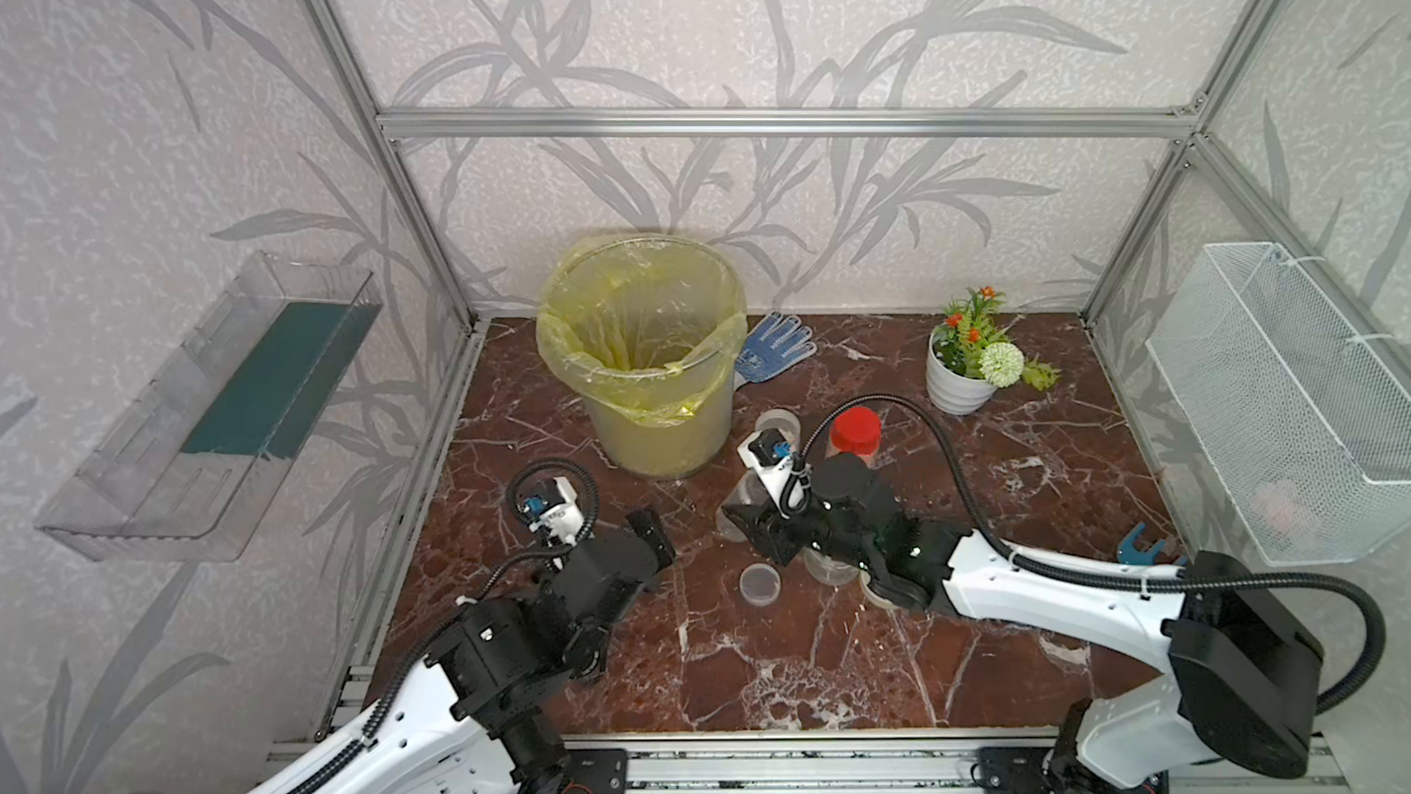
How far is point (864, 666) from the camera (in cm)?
84.2
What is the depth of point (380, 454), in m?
1.01
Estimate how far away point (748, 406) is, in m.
1.10
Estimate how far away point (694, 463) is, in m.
1.00
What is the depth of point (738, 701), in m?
0.81
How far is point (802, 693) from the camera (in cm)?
82.0
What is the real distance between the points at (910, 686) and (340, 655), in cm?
76.2
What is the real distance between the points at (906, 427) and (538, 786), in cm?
70.9
